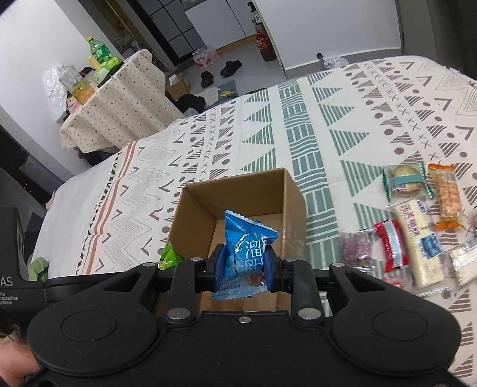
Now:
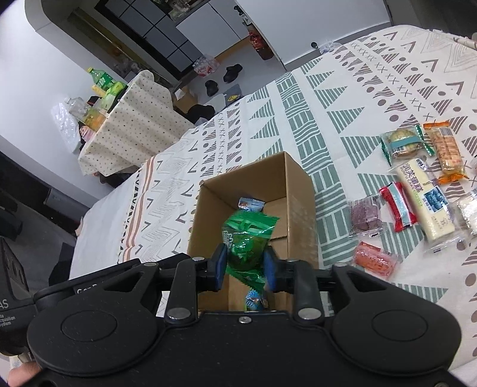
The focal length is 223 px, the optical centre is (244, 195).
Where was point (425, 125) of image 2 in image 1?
[430, 165]
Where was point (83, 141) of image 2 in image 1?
[68, 112]
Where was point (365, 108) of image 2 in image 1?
[370, 134]
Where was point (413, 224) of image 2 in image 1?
[403, 266]
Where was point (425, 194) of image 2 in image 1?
[421, 239]
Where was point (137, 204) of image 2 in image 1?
[111, 189]
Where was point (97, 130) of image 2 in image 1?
[83, 103]
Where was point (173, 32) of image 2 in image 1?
[180, 16]
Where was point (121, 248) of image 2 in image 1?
[89, 233]
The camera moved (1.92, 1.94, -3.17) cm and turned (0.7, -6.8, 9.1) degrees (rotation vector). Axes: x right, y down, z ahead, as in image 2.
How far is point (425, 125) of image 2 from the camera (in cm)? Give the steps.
Same point in image 1: (430, 165)
Lens distortion: too large to triangulate
Depth by eye: about 24.4 cm
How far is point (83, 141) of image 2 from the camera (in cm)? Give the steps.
Same point in image 1: (68, 112)
Lens distortion: too large to triangulate
Depth by eye: about 134.4 cm
